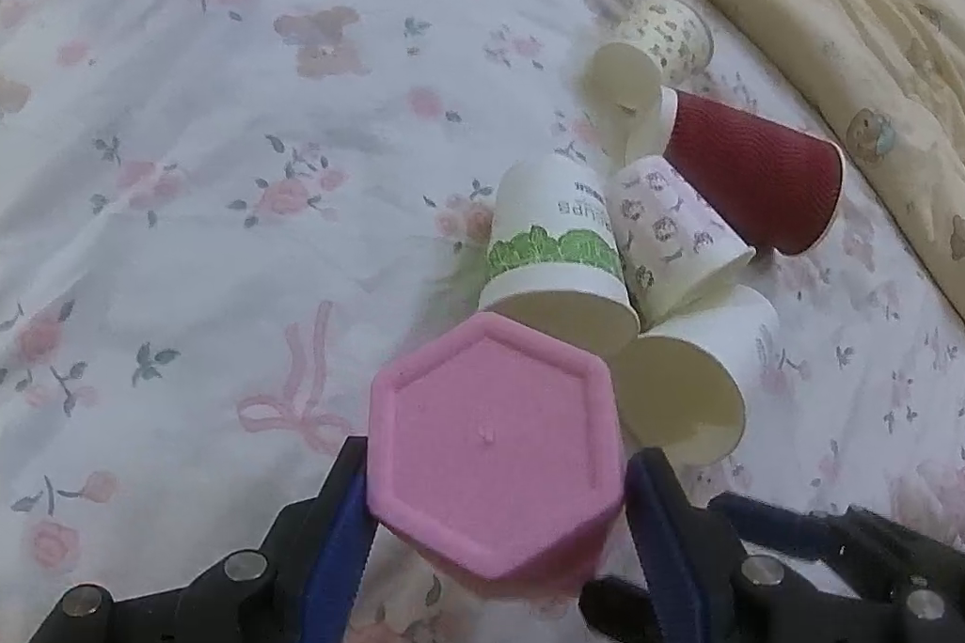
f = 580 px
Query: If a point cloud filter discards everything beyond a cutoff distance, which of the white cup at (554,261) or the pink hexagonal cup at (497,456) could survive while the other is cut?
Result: the pink hexagonal cup
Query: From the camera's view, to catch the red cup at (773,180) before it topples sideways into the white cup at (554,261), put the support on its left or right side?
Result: left
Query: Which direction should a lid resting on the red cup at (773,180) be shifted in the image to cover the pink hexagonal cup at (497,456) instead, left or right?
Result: left
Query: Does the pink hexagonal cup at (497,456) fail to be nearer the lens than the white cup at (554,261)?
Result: no
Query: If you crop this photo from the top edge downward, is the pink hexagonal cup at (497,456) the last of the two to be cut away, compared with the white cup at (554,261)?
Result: yes
